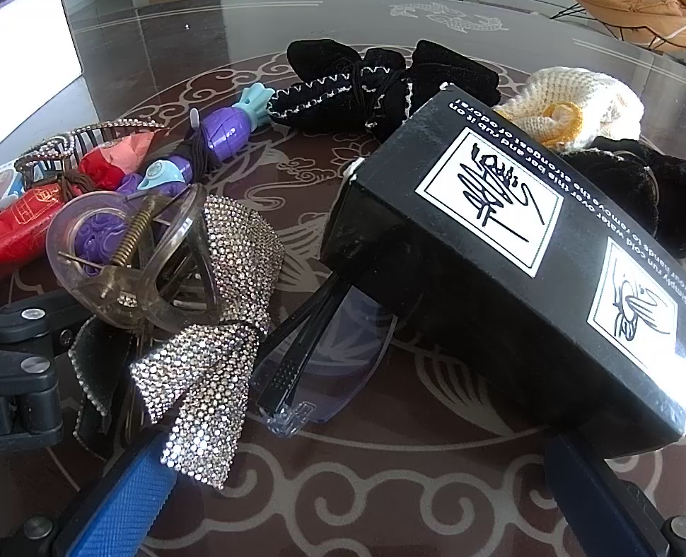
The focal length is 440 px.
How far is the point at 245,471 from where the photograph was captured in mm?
105

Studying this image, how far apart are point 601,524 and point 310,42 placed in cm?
22.0

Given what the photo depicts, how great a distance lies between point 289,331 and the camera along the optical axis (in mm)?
113

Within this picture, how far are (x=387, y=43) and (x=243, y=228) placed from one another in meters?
0.243

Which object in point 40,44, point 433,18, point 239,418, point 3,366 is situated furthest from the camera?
point 433,18

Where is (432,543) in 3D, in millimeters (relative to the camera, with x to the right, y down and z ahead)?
(22, 65, 92)

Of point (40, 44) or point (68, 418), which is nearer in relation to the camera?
point (68, 418)

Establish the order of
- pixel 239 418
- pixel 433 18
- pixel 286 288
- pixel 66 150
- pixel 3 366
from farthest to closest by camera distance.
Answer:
pixel 433 18, pixel 66 150, pixel 286 288, pixel 239 418, pixel 3 366

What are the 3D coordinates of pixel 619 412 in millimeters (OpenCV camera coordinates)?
(64, 30, 82)

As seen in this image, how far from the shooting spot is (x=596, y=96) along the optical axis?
0.151m

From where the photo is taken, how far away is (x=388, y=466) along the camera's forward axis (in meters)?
0.106

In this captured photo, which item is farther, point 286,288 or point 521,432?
point 286,288

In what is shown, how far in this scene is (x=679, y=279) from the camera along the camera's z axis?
9.8 centimetres

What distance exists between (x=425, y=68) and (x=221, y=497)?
0.589 feet

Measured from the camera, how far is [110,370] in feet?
0.329

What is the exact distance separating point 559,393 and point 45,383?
0.388ft

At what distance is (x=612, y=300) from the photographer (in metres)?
0.087

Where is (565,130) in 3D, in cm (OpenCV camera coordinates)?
(8.1, -5.6, 13.9)

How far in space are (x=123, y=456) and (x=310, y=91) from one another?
160 millimetres

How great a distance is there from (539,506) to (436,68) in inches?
6.74

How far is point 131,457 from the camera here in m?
0.083

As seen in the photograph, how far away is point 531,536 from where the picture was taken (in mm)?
90

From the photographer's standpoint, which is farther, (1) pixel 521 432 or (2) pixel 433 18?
(2) pixel 433 18
